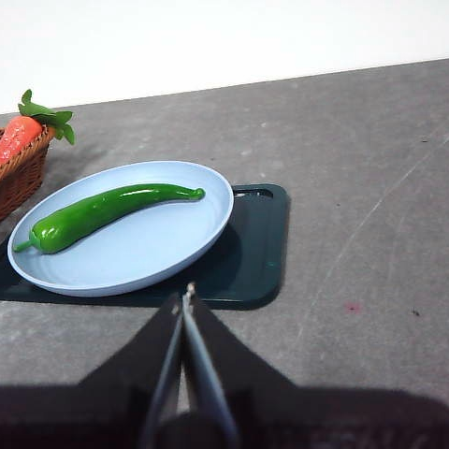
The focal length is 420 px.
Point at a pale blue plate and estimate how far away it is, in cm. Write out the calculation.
Position in the image: (145, 247)
Opposite edges: (9, 260), (233, 199)
Size in pixels = sqrt((233 - 9)**2 + (260 - 199)**2) = 232 px
True size ~ 18.8 cm
Depth = focal length * true size / size in pixels = 420 * 18.8 / 232 = 34.0 cm
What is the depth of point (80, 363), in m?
0.28
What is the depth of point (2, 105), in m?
0.82
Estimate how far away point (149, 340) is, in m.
0.10
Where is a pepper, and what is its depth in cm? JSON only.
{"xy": [70, 224], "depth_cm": 37.2}
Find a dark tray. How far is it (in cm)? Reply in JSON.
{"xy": [238, 275], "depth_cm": 31.5}
